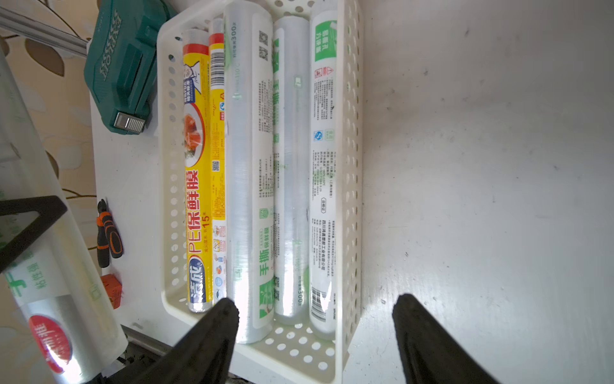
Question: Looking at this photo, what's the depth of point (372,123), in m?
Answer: 0.22 m

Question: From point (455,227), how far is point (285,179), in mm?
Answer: 165 mm

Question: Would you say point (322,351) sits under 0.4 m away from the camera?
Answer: yes

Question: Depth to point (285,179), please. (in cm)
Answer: 23 cm

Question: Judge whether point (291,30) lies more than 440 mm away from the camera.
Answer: no

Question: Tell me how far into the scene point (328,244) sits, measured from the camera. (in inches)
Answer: 8 in

